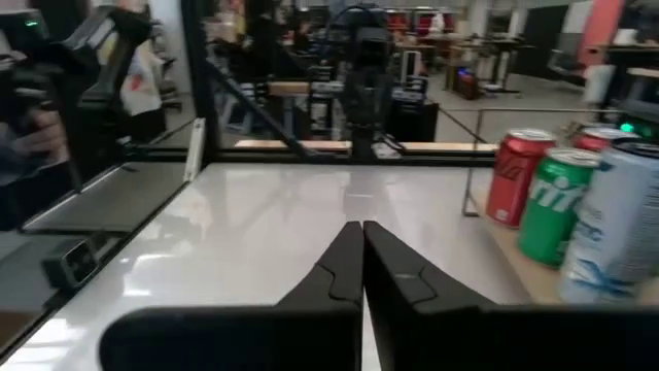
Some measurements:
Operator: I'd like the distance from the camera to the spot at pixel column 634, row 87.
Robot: 3.194 metres.
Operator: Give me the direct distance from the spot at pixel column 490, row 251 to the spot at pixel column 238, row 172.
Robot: 0.517 metres.
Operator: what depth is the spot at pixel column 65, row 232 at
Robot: 0.497 metres.
